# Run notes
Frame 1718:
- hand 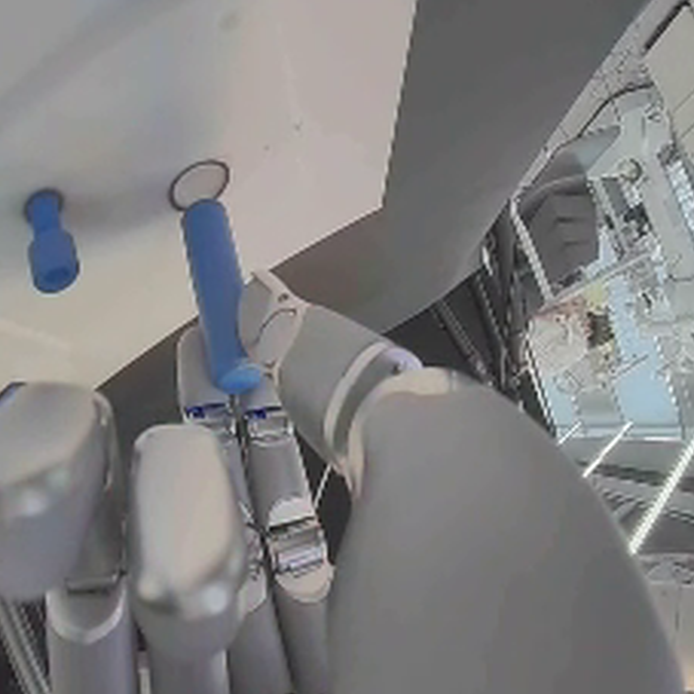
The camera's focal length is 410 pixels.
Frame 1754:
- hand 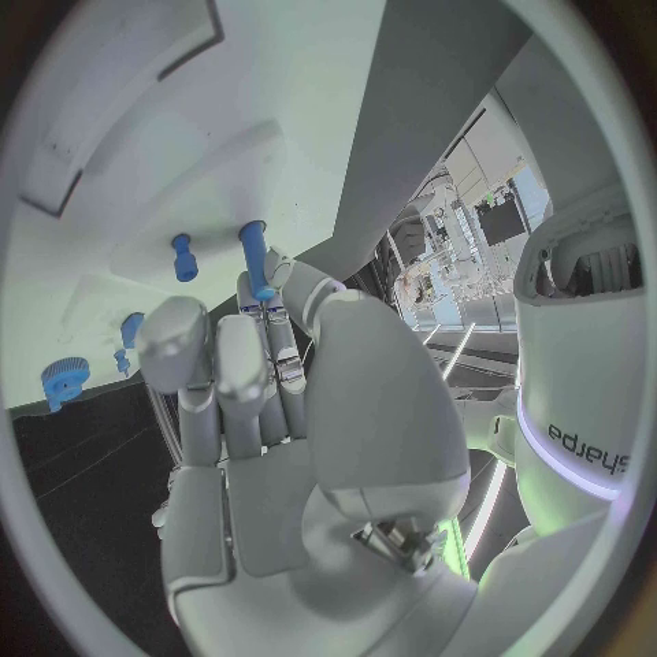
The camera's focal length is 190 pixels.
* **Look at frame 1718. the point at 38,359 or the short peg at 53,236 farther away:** the point at 38,359
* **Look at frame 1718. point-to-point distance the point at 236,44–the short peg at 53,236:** 6.3 cm
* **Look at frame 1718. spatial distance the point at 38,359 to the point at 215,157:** 10.8 cm
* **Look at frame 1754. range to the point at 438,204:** 196.5 cm
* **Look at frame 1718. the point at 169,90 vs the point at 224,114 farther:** the point at 224,114
